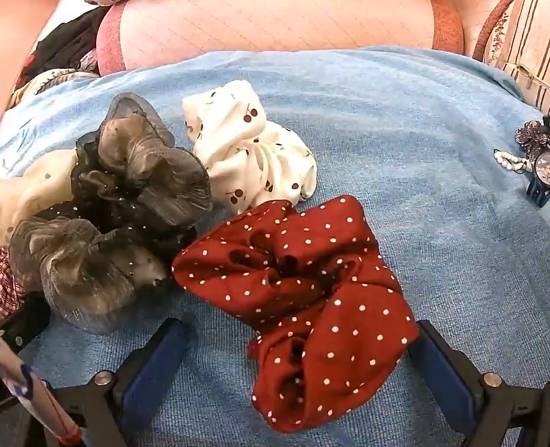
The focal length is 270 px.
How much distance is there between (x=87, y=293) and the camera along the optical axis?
83mm

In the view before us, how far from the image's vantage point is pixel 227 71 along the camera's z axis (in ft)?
0.936

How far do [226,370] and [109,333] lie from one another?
0.057 m

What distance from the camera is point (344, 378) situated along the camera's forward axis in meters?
0.062

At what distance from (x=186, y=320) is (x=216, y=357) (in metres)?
0.022

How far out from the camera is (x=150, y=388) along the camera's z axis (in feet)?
0.229

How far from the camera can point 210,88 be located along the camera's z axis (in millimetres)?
256

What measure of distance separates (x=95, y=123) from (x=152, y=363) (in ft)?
0.931

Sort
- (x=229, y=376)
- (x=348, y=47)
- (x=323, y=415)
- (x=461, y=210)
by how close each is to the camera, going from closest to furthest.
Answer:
(x=323, y=415) → (x=229, y=376) → (x=461, y=210) → (x=348, y=47)

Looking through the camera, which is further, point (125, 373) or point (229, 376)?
point (229, 376)

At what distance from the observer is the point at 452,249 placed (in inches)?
4.56

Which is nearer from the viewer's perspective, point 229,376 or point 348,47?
point 229,376

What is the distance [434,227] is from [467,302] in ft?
0.150

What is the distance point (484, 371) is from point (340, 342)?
7.5 centimetres

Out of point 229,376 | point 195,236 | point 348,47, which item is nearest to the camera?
point 229,376

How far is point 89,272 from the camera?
0.084 metres

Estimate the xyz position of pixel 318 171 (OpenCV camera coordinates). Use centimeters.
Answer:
(2.7, -3.3, 16.3)

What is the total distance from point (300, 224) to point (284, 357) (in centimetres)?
4.6

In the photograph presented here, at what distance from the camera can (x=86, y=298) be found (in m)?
0.082

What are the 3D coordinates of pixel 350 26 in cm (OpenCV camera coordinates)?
(12.8, -36.8, 38.0)

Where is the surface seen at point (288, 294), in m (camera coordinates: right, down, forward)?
(0.004, 0.022, 0.082)

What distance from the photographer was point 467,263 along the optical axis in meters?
0.109

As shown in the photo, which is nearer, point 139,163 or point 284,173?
point 139,163
